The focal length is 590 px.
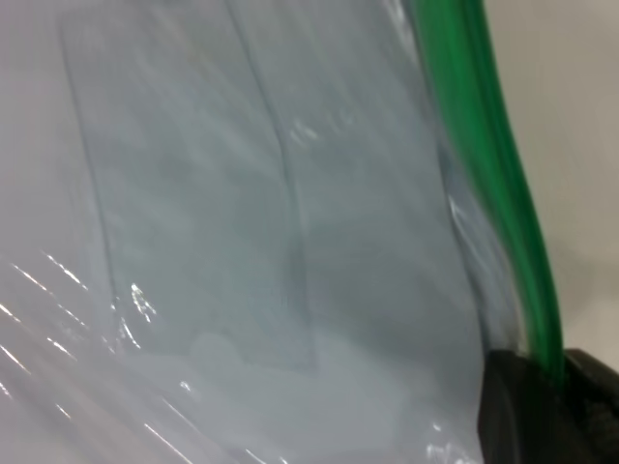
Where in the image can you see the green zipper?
[493, 164]

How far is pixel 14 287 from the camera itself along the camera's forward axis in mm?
188

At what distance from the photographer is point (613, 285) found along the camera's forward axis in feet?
0.638

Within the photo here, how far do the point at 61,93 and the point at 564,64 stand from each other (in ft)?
0.525

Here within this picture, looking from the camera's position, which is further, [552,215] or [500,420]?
[552,215]

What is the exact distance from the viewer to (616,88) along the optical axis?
197 millimetres

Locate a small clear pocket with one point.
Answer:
[194,193]

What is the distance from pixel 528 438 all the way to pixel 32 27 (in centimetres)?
16.8

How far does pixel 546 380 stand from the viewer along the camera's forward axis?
0.110 m

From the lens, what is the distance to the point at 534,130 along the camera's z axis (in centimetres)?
19.6

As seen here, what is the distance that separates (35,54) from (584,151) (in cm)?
17.5

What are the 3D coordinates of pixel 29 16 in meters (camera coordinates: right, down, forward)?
(-0.080, -0.064, 0.173)

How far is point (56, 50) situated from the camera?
175 millimetres

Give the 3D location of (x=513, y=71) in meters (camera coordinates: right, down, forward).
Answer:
(0.068, -0.054, 0.194)

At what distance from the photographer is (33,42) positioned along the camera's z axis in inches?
6.84

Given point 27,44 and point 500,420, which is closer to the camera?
point 500,420

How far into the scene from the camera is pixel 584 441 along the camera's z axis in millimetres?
92
